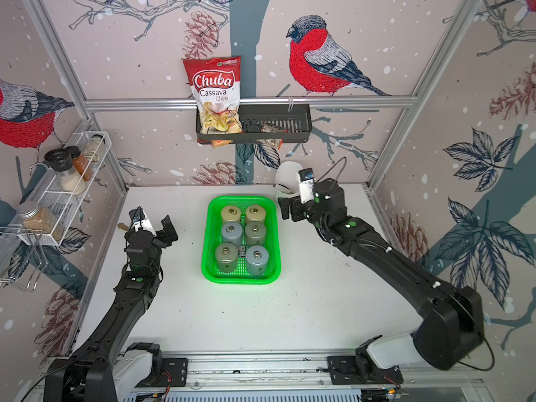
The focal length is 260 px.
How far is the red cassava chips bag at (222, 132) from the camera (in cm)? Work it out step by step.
Opposite edges: (201, 133), (242, 132)
Physical span ≈ 14.1 cm
Span in pixels = √((242 − 201)² + (133 − 132)²) = 41 px
Depth = focal length × physical span / span in pixels = 260 × 14.1 / 41 = 89.4 cm
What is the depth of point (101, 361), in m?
0.42
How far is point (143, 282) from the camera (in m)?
0.61
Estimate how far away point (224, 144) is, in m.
0.91
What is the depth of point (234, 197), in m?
1.05
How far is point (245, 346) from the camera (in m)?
0.79
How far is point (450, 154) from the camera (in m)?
0.81
